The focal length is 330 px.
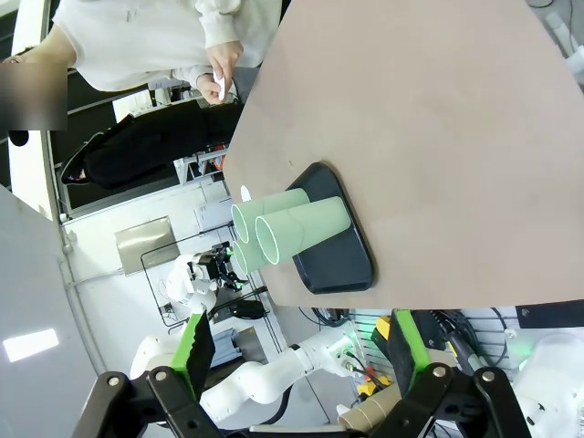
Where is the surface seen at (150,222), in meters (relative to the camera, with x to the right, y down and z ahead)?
(-1.909, -0.071, 4.165)

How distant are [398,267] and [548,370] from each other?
12.66 inches

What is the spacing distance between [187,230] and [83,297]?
1697mm

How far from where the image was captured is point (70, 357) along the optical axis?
2.71 metres

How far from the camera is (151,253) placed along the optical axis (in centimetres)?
407.9

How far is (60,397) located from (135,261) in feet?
7.02

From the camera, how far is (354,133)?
0.51m

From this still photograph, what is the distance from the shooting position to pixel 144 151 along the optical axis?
7.303ft

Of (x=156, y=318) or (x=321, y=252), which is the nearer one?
(x=321, y=252)

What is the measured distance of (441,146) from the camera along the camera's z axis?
373 millimetres

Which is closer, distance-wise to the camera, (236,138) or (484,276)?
(484,276)

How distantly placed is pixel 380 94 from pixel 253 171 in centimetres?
59.9

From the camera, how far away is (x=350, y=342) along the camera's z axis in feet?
3.42

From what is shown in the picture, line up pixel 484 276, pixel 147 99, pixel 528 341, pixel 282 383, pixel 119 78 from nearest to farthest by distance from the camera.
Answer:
pixel 484 276 → pixel 528 341 → pixel 119 78 → pixel 282 383 → pixel 147 99

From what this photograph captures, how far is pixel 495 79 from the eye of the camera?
0.27 meters

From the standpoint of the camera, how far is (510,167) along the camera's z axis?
29.7 centimetres

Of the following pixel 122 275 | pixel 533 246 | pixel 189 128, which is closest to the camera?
pixel 533 246

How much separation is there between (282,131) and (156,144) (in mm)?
1837

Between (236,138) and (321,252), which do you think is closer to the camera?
(321,252)

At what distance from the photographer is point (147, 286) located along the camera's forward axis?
3.96 meters

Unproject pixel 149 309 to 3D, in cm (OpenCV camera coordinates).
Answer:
(-184.1, 105.5, 389.7)

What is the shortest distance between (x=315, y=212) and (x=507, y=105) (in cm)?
36.1

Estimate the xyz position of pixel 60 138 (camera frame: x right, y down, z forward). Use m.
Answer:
(-3.262, -1.255, 3.735)
